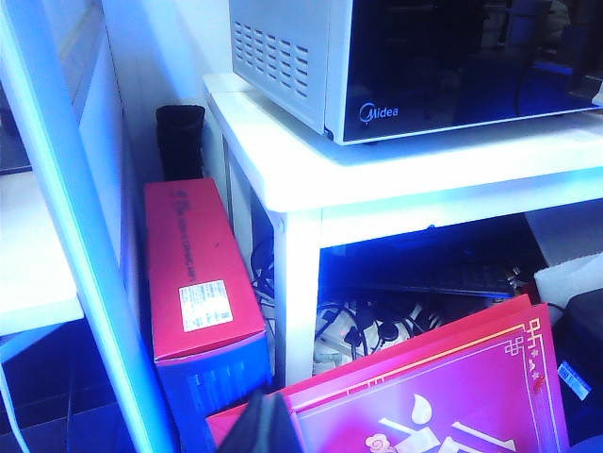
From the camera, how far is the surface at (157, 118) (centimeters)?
Maybe 87.7 centimeters.
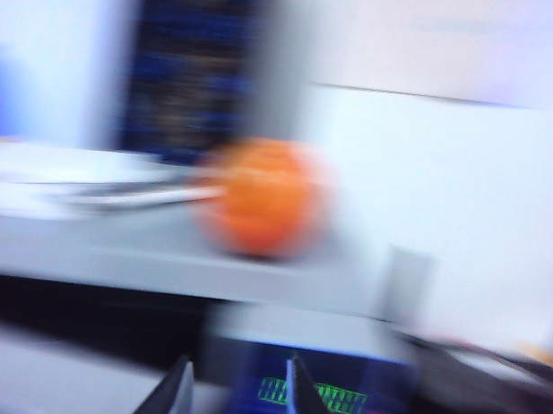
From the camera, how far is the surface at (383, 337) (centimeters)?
Maybe 20.1 centimeters.
